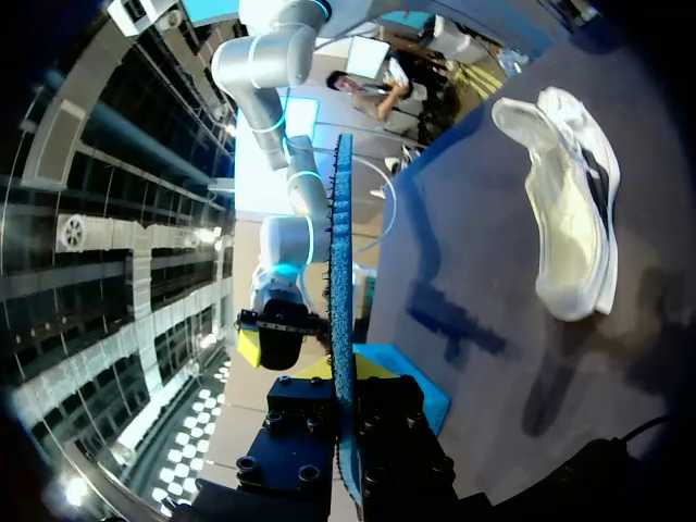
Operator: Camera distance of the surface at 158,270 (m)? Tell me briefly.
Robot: Looks like 3.95 metres.
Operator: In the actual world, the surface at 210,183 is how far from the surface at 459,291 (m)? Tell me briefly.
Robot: Approximately 6.43 metres.
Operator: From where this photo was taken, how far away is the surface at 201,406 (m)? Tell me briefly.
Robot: Close to 4.31 metres.
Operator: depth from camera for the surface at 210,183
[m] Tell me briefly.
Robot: I'd say 5.07 metres.
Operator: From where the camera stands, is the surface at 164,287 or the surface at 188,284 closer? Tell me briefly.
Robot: Closer: the surface at 164,287
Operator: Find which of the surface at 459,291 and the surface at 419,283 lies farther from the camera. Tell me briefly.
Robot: The more distant is the surface at 419,283.
